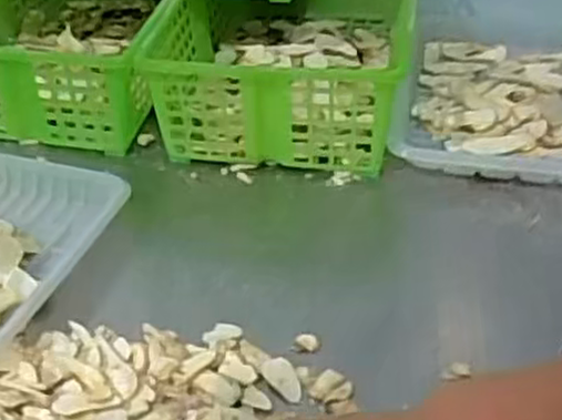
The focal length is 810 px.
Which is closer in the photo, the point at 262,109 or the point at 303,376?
the point at 303,376

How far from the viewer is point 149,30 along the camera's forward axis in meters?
0.698

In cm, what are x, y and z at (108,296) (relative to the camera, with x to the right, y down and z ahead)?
(-12.4, 6.2, 57.6)

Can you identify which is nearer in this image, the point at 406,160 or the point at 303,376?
the point at 303,376

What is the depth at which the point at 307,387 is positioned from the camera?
505 mm

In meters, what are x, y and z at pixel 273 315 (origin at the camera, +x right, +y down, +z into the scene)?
(-0.006, 0.075, 0.585)

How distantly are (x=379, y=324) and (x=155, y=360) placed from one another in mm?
170

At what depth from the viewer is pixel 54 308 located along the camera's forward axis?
569 mm

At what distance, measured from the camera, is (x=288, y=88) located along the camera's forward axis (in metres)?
0.633

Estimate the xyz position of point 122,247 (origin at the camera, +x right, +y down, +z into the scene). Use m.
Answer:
(-0.119, 0.028, 0.601)

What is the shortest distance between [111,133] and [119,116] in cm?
2.0

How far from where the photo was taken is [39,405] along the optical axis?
0.482 meters

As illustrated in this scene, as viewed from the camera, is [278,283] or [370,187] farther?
[370,187]

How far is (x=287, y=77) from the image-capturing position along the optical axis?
0.623m

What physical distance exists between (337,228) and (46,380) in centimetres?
26.3

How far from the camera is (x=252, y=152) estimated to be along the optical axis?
2.277 feet

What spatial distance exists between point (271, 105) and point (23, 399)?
302 millimetres

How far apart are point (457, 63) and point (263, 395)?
44.9 centimetres

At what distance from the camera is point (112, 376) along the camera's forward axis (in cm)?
49.7

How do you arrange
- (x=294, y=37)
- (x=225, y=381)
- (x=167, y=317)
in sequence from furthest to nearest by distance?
(x=294, y=37)
(x=167, y=317)
(x=225, y=381)

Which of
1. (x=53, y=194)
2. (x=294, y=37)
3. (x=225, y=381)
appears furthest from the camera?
(x=294, y=37)

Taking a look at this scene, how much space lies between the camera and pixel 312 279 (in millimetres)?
605

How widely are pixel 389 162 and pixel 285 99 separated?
10.2cm
